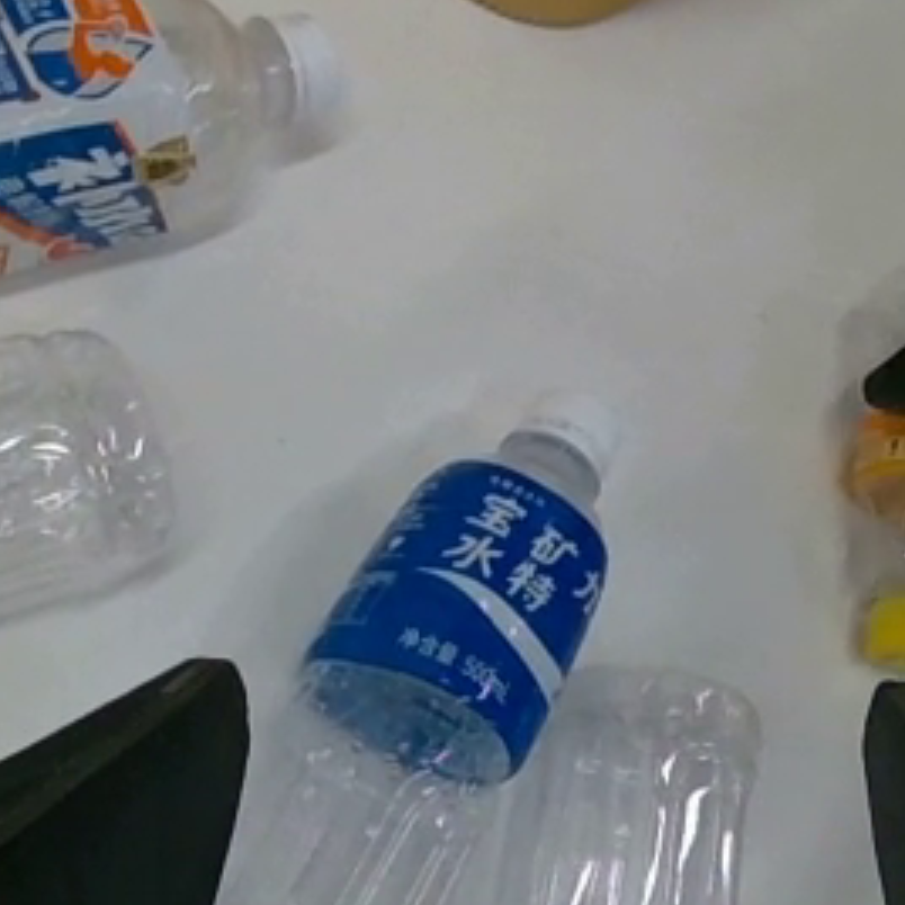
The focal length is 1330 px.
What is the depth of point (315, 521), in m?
0.39
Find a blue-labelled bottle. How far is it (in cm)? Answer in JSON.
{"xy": [447, 646], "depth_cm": 32.8}
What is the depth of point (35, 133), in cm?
31.9
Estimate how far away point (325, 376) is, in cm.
40.5
